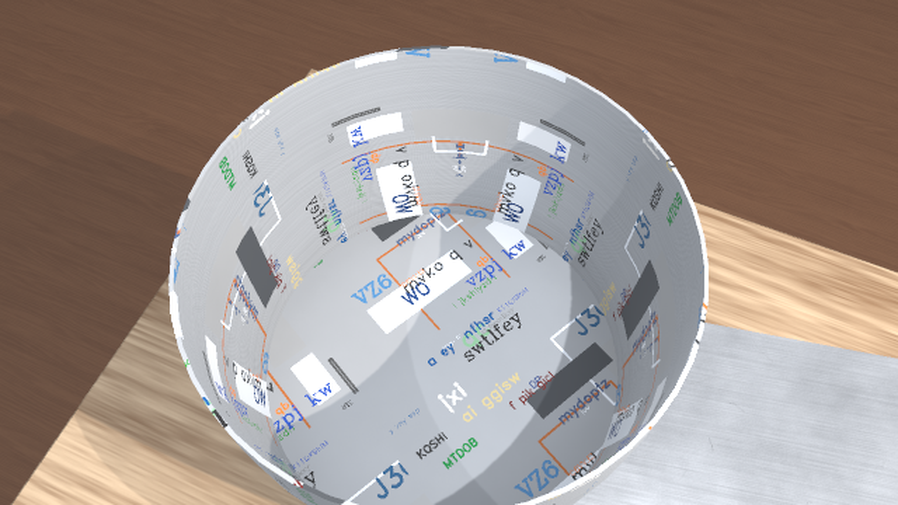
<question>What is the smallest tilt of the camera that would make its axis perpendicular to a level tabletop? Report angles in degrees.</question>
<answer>29</answer>
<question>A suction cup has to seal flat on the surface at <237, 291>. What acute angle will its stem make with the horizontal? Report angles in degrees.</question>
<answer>6</answer>
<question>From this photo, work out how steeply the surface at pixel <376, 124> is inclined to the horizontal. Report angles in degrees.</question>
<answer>86</answer>
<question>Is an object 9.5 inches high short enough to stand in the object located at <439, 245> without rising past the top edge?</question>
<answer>No.</answer>
